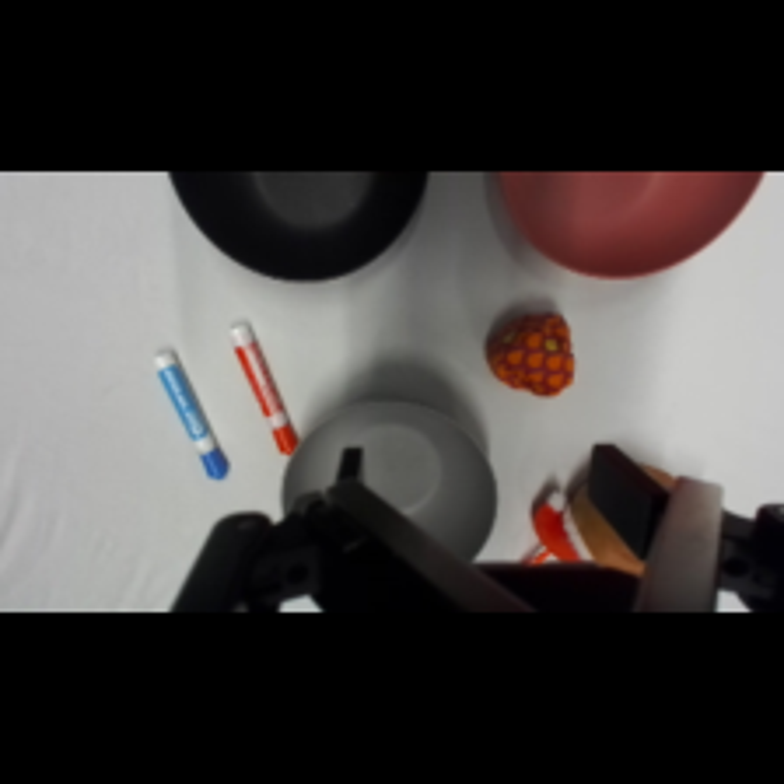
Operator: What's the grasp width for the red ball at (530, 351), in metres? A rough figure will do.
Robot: ~0.06 metres.
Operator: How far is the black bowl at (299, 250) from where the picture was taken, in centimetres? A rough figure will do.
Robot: ~33 centimetres.
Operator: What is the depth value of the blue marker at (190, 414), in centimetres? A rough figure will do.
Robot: ~37 centimetres.
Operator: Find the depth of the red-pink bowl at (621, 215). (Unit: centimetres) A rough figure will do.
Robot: ~33 centimetres.
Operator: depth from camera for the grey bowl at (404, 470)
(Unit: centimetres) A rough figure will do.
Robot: ~39 centimetres.
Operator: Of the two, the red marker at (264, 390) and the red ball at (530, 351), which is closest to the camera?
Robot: The red ball.
